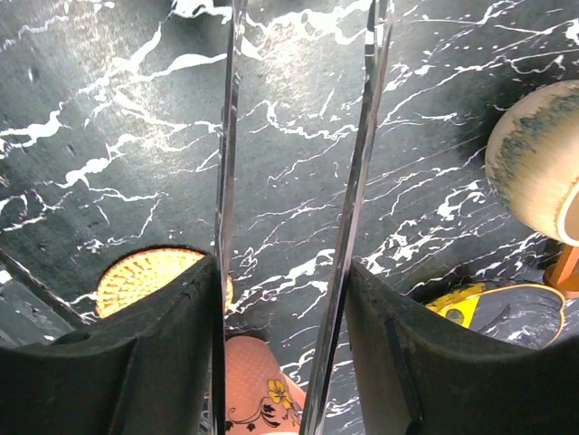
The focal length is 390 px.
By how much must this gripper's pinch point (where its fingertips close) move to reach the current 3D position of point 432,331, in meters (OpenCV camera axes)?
(0.034, 0.004, -0.069)

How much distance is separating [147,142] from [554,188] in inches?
9.72

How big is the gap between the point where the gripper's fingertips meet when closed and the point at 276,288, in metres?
0.205

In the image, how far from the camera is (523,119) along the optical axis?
9.95 inches

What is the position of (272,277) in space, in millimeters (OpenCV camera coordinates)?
(-14, 52, 339)

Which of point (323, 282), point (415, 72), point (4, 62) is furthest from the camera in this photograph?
point (323, 282)

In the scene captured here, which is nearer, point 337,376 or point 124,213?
point 124,213

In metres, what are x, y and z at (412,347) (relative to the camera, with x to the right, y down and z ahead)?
(0.023, 0.024, 0.073)

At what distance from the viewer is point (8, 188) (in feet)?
0.767

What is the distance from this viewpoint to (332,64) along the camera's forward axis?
23.7 centimetres

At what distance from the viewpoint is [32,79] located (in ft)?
0.661

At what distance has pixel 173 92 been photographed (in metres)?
0.224

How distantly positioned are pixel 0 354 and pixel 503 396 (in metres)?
0.058

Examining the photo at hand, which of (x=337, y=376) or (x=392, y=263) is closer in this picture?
(x=392, y=263)

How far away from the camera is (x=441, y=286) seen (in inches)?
16.20

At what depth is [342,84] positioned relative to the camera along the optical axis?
0.246 metres

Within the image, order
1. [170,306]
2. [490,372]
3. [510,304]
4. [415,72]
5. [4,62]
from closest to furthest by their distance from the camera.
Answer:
[490,372]
[170,306]
[4,62]
[415,72]
[510,304]

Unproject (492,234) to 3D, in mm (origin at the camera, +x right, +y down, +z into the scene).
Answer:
(196, 16, 378)

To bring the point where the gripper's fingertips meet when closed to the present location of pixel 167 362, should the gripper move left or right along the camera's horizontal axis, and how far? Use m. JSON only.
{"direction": "left", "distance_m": 0.024}

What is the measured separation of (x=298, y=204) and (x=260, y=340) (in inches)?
6.44

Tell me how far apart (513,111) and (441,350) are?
254 mm

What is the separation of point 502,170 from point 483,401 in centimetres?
25.0

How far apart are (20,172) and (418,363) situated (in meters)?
0.250

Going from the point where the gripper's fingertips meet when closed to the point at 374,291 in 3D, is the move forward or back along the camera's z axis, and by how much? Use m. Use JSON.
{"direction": "back", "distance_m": 0.041}

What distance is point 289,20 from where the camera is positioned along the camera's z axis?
21.6 centimetres

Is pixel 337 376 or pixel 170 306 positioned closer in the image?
pixel 170 306

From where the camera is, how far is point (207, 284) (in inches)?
5.19
